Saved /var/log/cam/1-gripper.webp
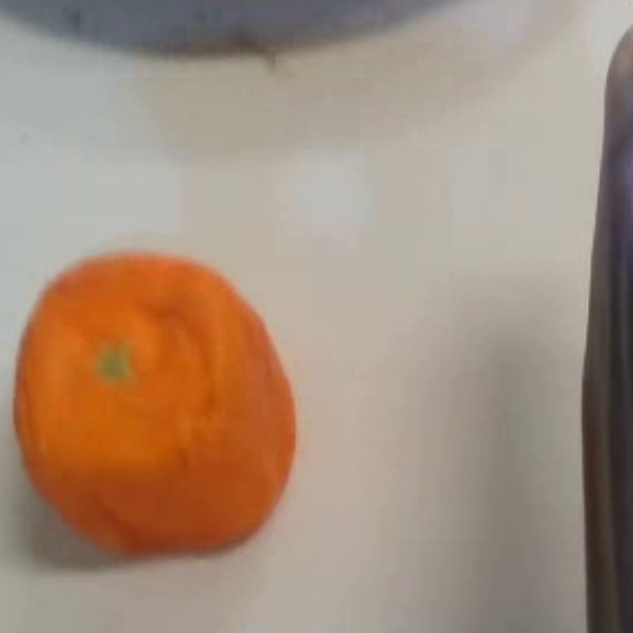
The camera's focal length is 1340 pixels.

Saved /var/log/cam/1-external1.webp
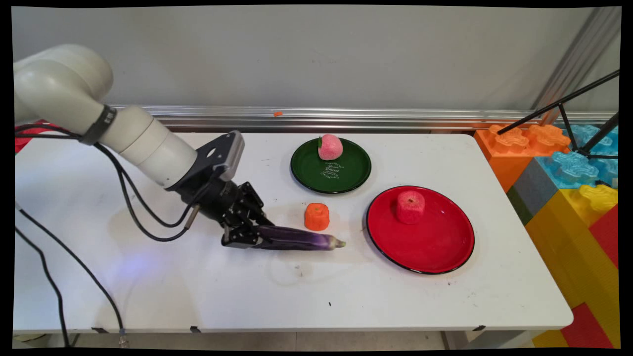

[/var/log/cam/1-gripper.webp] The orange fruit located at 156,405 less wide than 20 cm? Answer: yes
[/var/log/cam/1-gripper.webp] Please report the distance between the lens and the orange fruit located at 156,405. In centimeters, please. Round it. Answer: 28 cm
